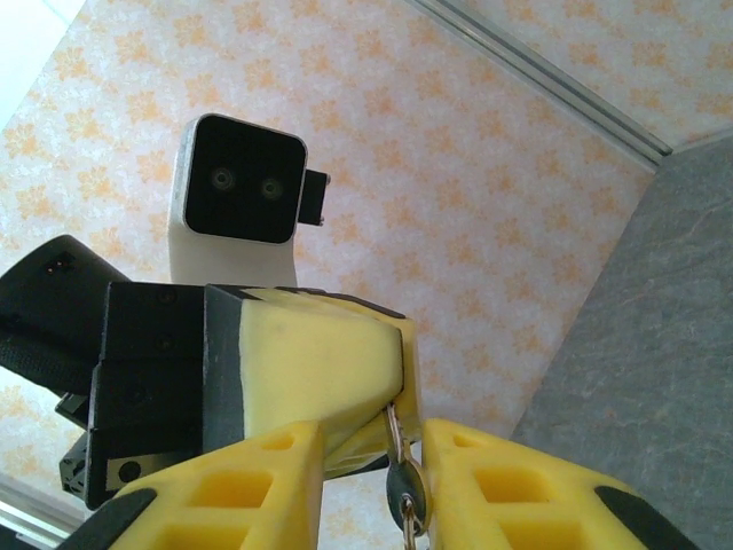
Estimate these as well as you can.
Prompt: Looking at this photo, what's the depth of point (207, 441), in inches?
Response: 5.0 inches.

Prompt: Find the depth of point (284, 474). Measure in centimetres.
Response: 6.9 centimetres.

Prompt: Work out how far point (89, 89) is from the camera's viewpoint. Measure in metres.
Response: 0.688 metres.

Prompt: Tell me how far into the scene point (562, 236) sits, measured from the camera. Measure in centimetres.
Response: 79.2 centimetres.

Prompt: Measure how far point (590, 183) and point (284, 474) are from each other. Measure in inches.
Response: 33.6 inches.

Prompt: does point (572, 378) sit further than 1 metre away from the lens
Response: No.

